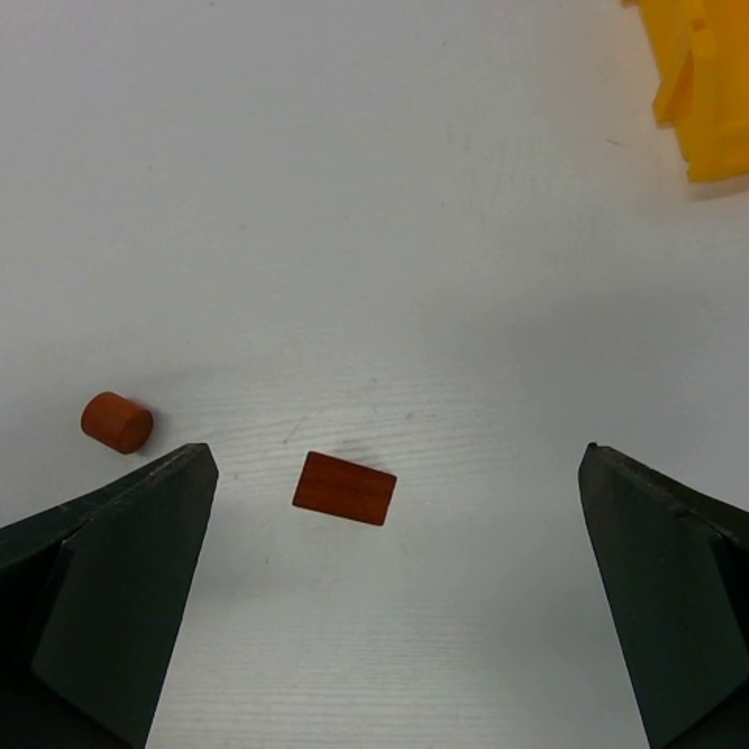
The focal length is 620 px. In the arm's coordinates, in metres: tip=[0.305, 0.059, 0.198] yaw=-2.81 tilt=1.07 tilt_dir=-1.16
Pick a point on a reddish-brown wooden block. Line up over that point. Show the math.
Reddish-brown wooden block: pixel (337, 487)
Spot straight below the gripper: (449, 484)
Gap right in the picture ≈ -0.058 m
Gap up in the picture ≈ -0.001 m
Picture right, in the arm's axes = (cos(yaw), sin(yaw)) = (cos(-2.81), sin(-2.81)) = (-0.946, -0.326)
Picture up, in the arm's axes = (-sin(yaw), cos(yaw)) = (0.326, -0.946)
Move = gap right × picture right + gap up × picture up = -0.058 × (-0.946, -0.326) + (-0.001) × (0.326, -0.946) = (0.055, 0.020) m
Target = tip + move = (0.305, 0.059) + (0.055, 0.020) = (0.360, 0.079) m
Distance to move = √(0.055² + 0.020²) = 0.059 m
Lined up already (within 0.02 m)? 0.059 ≥ 0.02, so no
